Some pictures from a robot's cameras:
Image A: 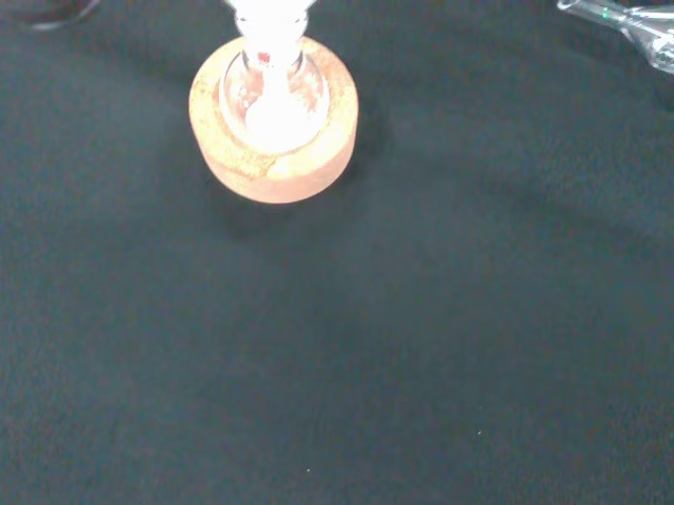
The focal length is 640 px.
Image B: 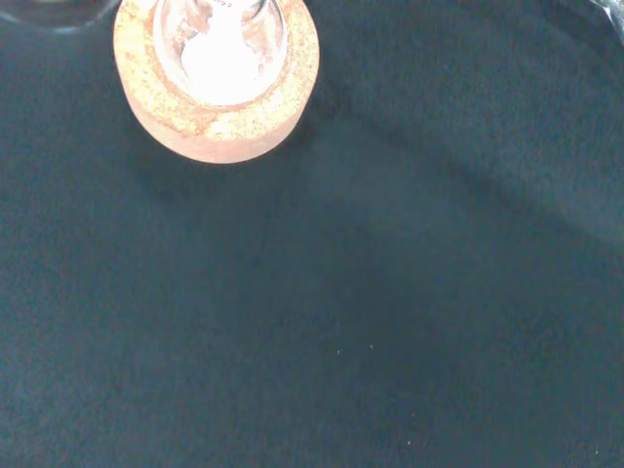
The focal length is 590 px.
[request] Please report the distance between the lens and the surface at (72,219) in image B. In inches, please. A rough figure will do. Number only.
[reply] 9
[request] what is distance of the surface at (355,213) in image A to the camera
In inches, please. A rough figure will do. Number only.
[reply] 13
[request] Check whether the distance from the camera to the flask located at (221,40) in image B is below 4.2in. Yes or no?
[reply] No
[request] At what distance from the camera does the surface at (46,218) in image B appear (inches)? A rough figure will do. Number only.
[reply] 9
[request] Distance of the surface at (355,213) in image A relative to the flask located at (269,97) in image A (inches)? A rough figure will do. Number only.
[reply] 3
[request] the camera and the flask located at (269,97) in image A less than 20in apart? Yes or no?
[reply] Yes
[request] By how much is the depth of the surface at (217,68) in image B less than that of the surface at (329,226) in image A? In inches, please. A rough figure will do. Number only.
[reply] 4
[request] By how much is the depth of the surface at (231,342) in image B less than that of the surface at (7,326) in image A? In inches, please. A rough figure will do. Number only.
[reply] 2
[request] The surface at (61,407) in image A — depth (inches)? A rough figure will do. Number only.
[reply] 11
